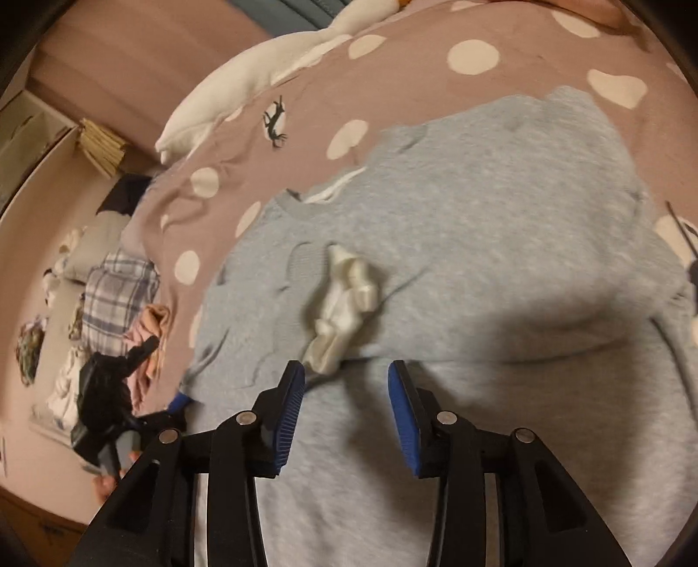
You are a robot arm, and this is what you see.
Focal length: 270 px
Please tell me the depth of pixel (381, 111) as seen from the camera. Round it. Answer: approx. 24 centimeters
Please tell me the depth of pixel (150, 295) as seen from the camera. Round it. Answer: approx. 69 centimeters
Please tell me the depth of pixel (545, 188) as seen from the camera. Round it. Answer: approx. 10 centimeters
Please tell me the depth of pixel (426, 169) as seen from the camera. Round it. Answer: approx. 16 centimeters
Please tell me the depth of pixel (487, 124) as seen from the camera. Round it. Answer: approx. 14 centimeters
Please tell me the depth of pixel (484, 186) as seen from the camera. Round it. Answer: approx. 13 centimeters
